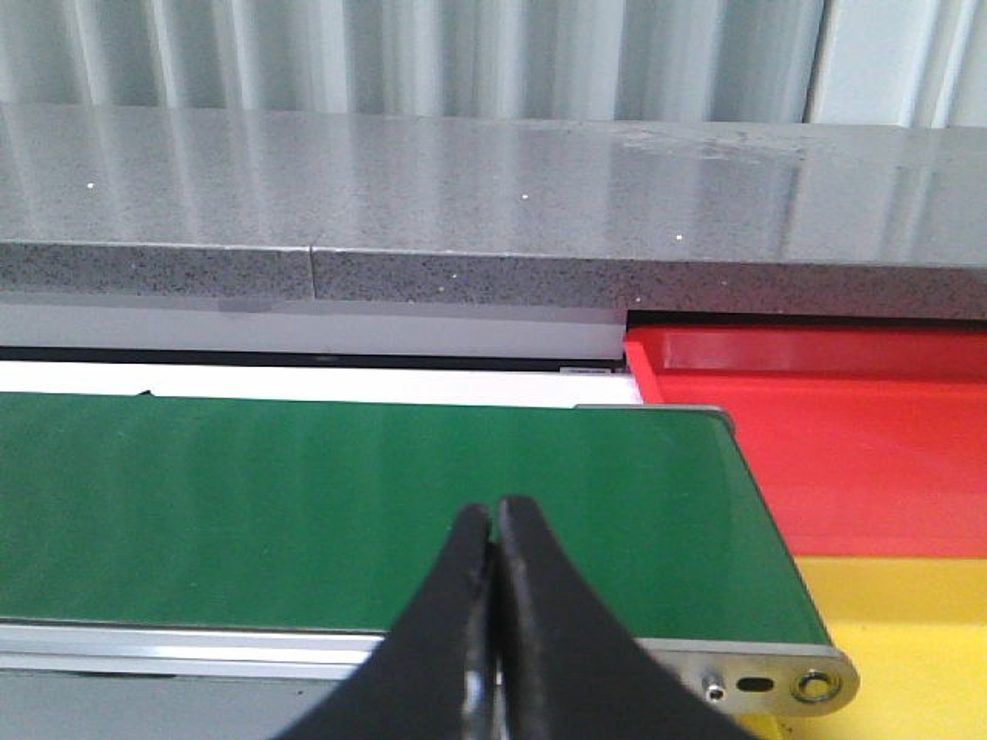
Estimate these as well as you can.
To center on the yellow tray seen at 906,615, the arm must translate right.
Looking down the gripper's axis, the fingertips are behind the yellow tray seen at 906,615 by seventeen centimetres.
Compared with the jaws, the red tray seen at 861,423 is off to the right.
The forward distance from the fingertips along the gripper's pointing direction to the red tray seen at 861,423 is thirty-four centimetres.
